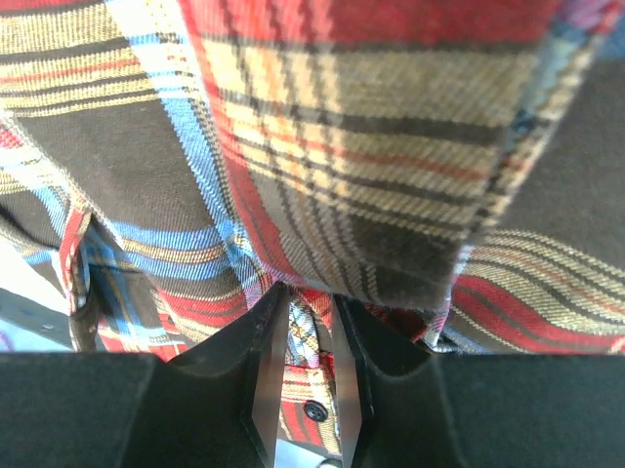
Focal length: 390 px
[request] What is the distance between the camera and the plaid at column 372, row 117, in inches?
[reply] It's 2.8 in away.
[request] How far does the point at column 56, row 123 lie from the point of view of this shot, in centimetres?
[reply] About 10.4 cm.
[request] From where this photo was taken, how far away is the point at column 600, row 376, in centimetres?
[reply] About 3.2 cm.
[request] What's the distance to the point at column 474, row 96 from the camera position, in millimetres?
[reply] The depth is 65 mm.
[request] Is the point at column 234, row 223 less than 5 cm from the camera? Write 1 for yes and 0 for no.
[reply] 0
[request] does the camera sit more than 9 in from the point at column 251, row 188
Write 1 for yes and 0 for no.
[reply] 0
